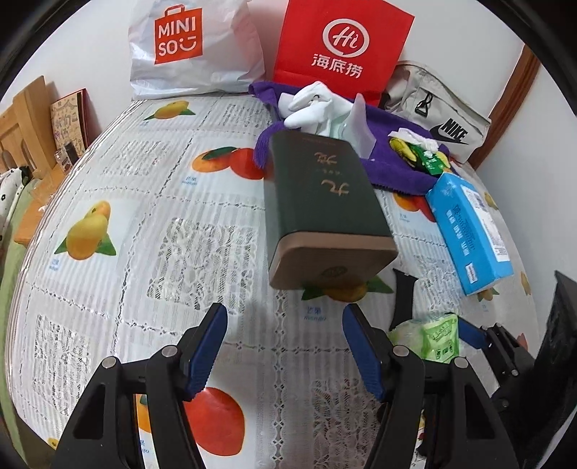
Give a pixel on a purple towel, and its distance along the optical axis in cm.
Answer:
(393, 170), 22.7 cm

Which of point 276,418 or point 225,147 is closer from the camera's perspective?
point 276,418

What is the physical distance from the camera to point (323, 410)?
0.406 ft

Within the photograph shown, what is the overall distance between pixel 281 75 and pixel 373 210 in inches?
14.62

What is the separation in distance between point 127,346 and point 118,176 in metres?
0.182

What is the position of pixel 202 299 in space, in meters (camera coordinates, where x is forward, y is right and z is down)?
(0.149, -0.060, 0.035)

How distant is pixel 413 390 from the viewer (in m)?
0.052

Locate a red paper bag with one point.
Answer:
[343, 43]

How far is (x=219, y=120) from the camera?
0.269m

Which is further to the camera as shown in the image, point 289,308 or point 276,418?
point 289,308

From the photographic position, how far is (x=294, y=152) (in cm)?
15.7

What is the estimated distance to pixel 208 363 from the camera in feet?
0.271

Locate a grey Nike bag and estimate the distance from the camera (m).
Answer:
[444,115], 0.337 m

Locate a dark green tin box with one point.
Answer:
(321,202)

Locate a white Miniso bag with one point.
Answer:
(195, 47)

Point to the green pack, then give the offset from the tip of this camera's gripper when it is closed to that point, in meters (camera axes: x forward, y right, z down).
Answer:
[433,339], offset (0.003, 0.115, 0.034)

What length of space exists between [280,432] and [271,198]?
168 mm

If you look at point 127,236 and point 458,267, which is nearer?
point 127,236

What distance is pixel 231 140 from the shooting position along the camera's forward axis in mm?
247

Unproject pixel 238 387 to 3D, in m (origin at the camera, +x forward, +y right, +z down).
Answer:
(0.123, -0.030, 0.090)

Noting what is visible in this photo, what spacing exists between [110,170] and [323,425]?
32.8cm

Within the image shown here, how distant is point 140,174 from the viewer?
0.194 metres

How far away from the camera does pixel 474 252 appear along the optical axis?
0.190 meters
